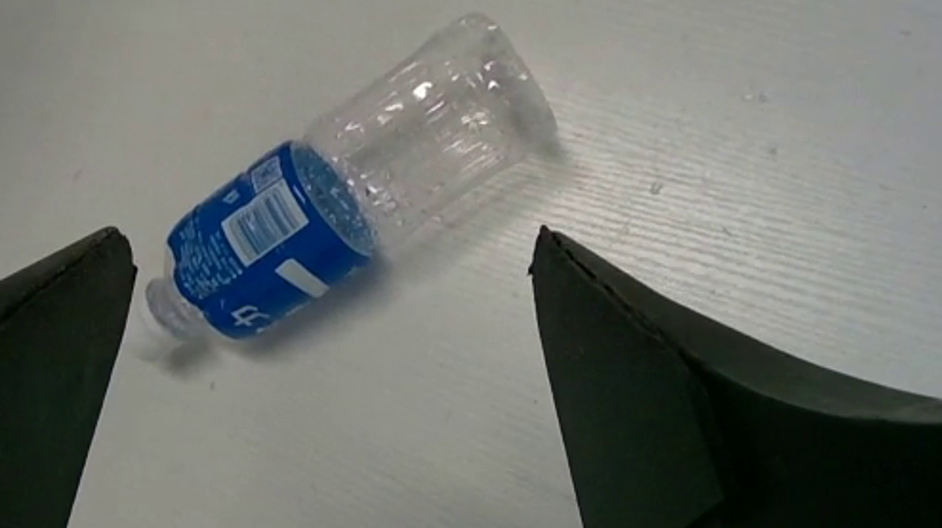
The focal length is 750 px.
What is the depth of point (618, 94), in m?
0.33
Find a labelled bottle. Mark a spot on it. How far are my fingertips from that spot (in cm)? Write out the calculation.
Where the fingertips would meet: pixel (331, 247), depth ≈ 14.9 cm
Labelled bottle: pixel (330, 201), depth ≈ 29.8 cm
Forward = object depth - fingertip depth = 29.8 - 14.9 = 14.9 cm
Right of the fingertips ≈ -0.6 cm
Down from the fingertips ≈ -0.2 cm
Total distance = √(forward² + right² + down²) = √(14.9² + (-0.6)² + (-0.2)²) = 14.9 cm
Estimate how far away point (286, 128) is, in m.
0.38
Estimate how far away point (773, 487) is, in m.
0.06
